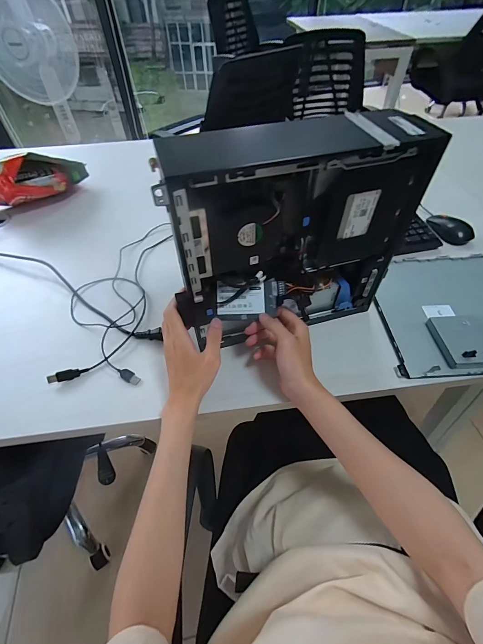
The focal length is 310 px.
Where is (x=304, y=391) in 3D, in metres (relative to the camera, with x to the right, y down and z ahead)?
(0.084, 0.091, 0.410)

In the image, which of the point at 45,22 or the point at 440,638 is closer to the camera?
the point at 440,638

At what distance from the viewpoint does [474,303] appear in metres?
0.61

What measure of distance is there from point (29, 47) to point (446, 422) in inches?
92.87

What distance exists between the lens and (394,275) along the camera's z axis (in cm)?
65.4

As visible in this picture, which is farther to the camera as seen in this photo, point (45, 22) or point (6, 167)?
point (45, 22)

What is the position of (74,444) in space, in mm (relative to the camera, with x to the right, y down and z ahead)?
(-378, 276, 698)

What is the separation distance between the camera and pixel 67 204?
84.3cm

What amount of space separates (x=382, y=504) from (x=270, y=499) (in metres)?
0.19

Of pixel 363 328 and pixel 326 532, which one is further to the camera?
pixel 363 328

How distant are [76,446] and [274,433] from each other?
45.5 cm

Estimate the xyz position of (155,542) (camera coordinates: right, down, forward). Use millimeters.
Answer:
(-98, 250, 351)

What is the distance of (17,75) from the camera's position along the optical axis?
4.990 feet

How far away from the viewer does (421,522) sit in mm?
341

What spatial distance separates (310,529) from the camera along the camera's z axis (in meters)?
0.43

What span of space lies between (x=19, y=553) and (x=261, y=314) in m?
0.67

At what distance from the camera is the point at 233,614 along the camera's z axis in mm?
371

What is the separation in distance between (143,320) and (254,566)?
1.358ft

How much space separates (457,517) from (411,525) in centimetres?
4.8

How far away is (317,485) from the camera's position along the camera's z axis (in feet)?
1.56

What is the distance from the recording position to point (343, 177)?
346mm

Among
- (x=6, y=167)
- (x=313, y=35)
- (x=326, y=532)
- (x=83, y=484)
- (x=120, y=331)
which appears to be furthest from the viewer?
(x=313, y=35)

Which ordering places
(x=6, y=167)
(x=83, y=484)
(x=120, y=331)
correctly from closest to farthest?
(x=120, y=331)
(x=6, y=167)
(x=83, y=484)
